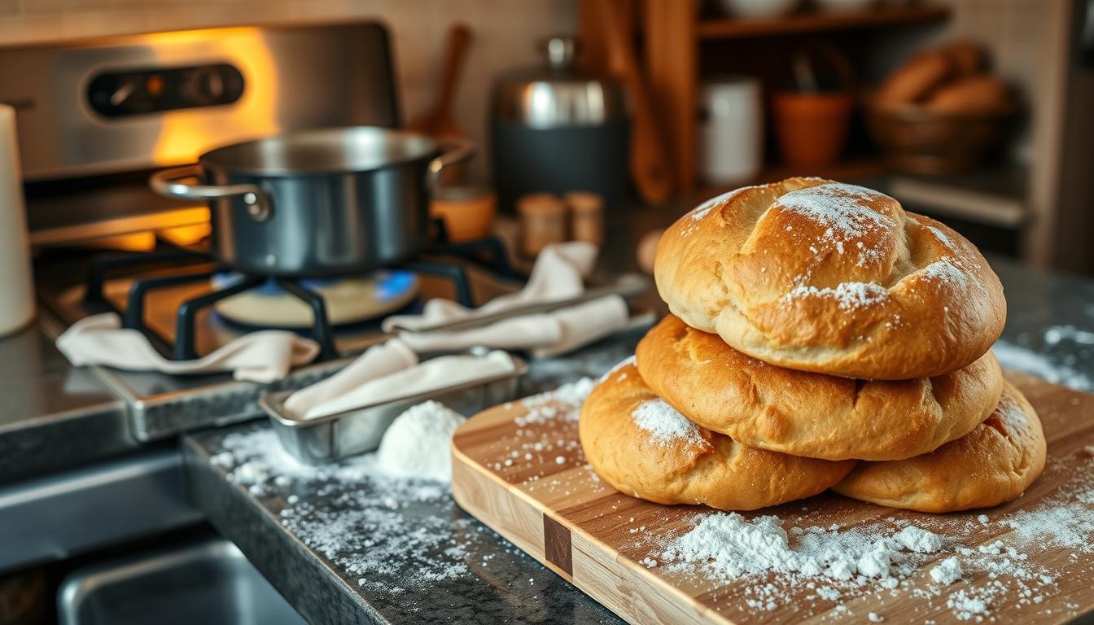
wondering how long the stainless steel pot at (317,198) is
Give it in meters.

0.27 m

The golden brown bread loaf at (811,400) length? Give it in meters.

0.22 m

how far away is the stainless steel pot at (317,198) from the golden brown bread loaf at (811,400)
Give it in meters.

0.53 m

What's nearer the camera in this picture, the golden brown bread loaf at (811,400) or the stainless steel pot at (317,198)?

the golden brown bread loaf

